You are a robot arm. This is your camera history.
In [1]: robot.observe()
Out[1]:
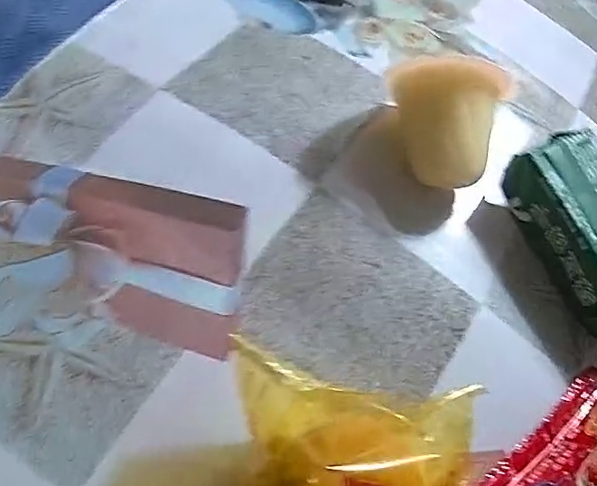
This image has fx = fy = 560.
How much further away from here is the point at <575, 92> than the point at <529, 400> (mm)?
75 millimeters
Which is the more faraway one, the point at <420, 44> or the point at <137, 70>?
the point at <420, 44>
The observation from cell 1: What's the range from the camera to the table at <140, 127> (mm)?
183 millimeters
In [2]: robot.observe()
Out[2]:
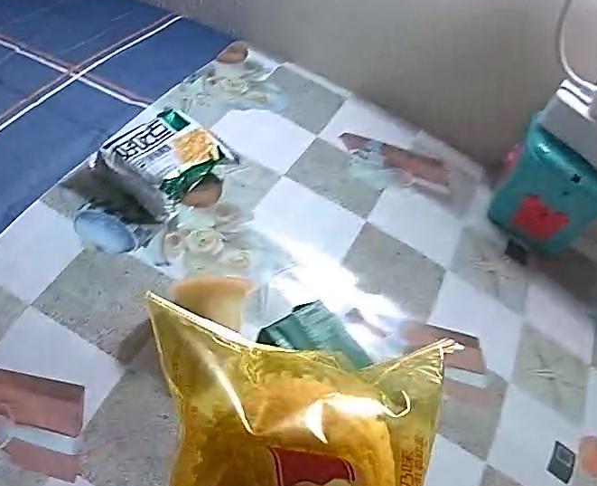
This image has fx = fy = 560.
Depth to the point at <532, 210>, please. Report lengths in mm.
411 millimeters
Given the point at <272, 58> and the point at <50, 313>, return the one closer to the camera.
the point at <50, 313>
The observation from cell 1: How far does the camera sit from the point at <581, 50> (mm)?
258 millimeters
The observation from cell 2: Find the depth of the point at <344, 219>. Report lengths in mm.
384 millimeters
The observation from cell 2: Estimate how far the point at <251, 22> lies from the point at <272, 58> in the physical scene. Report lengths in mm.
45 millimeters
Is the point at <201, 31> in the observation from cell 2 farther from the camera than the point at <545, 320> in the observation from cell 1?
yes
